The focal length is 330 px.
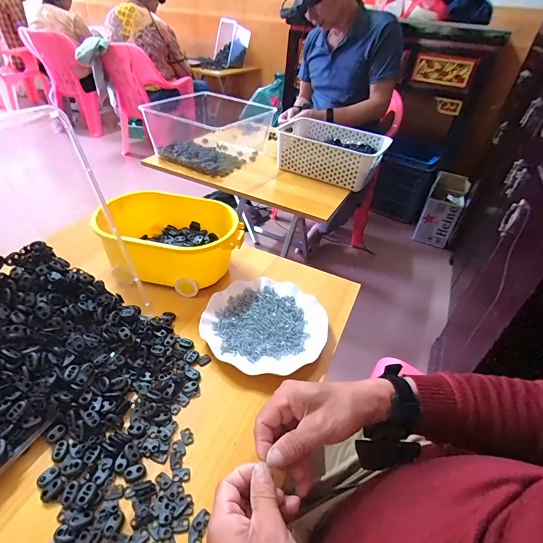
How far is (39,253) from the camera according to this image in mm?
457

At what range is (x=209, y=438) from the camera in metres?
0.39

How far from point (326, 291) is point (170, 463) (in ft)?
1.32

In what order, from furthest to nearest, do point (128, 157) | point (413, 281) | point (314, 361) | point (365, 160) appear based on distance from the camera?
1. point (128, 157)
2. point (413, 281)
3. point (365, 160)
4. point (314, 361)

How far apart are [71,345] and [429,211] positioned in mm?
1673

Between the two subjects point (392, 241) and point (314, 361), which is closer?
point (314, 361)

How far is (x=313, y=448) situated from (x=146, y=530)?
17.4cm

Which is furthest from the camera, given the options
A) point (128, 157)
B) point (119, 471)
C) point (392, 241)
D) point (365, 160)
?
point (128, 157)

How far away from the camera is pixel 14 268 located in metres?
0.43

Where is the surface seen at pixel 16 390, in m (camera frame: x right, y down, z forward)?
(-0.283, 0.131, 0.364)

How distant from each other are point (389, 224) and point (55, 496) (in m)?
1.79

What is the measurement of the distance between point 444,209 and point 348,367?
0.98m

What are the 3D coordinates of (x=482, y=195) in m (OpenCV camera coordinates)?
(0.913, -0.331, 1.469)

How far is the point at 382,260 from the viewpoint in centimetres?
162.9

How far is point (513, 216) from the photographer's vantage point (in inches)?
29.67

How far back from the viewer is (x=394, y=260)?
1659mm

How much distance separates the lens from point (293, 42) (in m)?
1.52

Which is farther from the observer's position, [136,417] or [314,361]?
[314,361]

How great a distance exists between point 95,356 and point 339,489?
33.8 cm

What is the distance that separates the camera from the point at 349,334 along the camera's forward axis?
1.23 m

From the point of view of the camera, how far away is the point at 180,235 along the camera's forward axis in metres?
0.62

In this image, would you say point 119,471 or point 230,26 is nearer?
point 119,471

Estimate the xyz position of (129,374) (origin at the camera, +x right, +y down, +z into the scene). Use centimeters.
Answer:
(-18.4, 13.3, 42.7)
